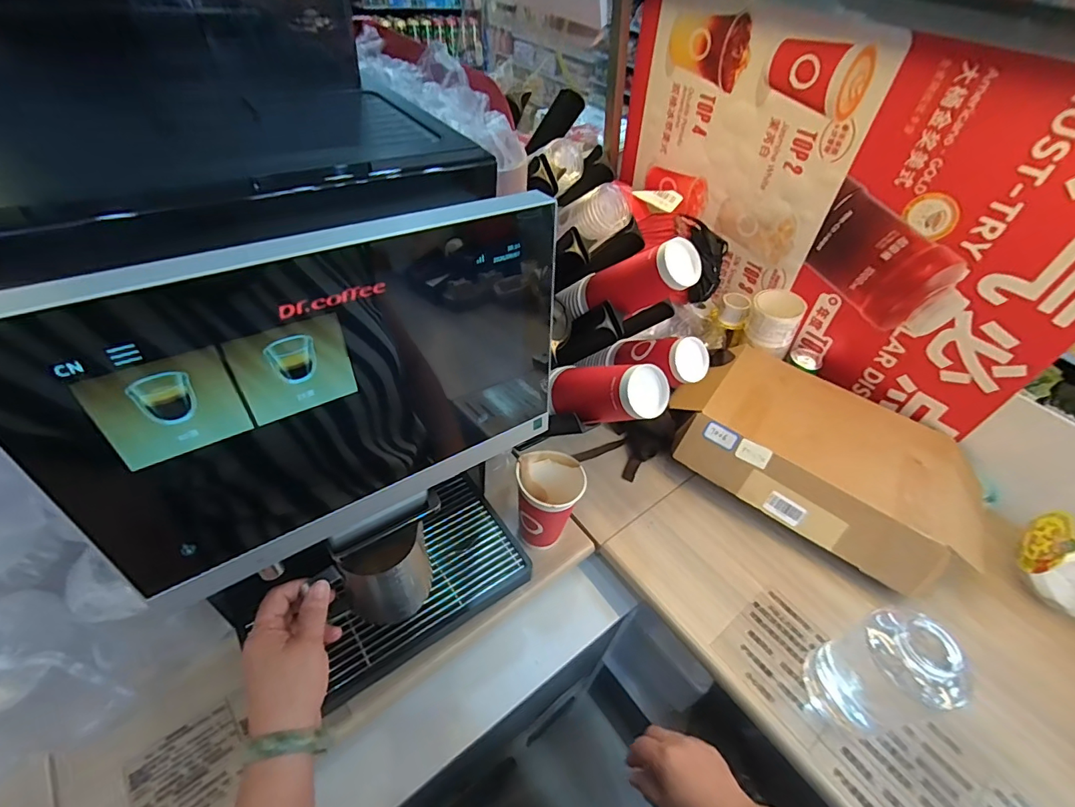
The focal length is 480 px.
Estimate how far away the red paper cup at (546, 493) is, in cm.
64.3
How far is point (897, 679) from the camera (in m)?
0.479
